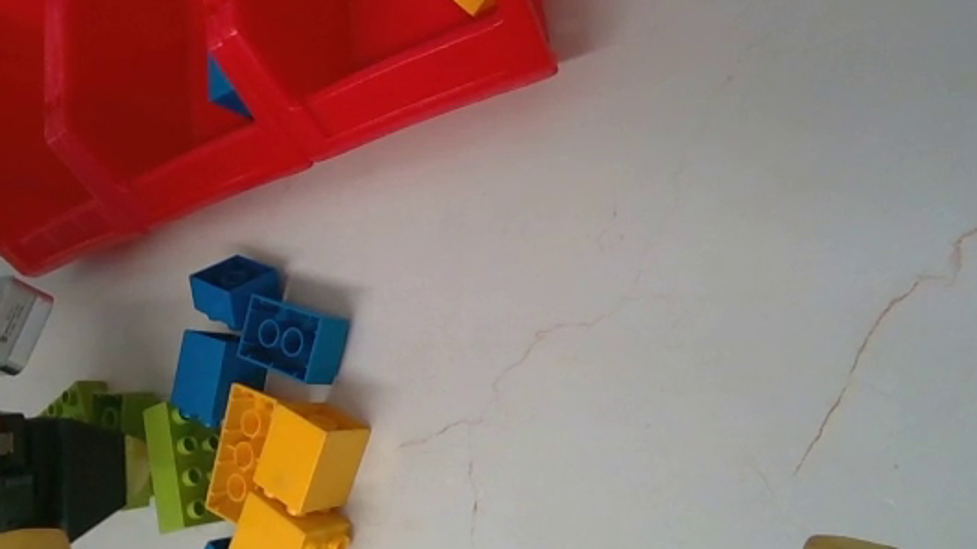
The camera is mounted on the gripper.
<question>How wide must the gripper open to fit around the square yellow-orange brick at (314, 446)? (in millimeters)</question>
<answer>43 millimeters</answer>
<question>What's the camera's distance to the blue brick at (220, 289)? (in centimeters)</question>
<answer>35.0 centimeters</answer>
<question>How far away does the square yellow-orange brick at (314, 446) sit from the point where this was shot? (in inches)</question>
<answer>12.1 inches</answer>
